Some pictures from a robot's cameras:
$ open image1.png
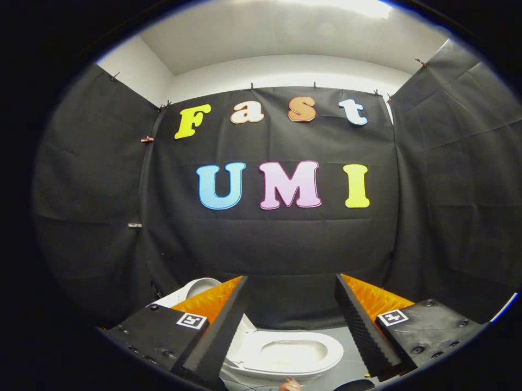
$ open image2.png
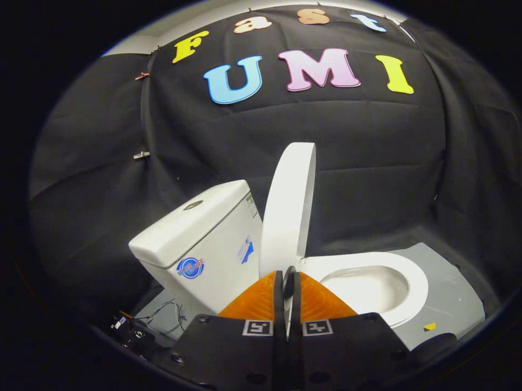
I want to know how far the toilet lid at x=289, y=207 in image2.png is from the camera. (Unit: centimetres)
Roughly 14.6 cm.
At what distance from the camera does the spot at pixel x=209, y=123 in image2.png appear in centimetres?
Roughly 84.2 cm.
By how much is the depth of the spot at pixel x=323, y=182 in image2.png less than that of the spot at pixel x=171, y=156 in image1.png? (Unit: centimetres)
41.8 cm.
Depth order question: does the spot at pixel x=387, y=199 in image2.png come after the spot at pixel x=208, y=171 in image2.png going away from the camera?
No.
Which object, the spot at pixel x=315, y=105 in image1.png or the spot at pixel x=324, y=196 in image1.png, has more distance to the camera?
The spot at pixel x=315, y=105 in image1.png.
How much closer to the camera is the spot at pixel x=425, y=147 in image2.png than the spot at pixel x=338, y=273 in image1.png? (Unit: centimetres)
29.4 cm.
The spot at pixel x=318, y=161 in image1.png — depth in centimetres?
Roughly 107.3 cm.
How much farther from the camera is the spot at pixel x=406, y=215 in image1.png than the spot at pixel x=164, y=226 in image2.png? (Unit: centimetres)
55.3 cm.
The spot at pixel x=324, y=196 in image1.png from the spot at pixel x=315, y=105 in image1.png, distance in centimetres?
Roughly 87.3 cm.
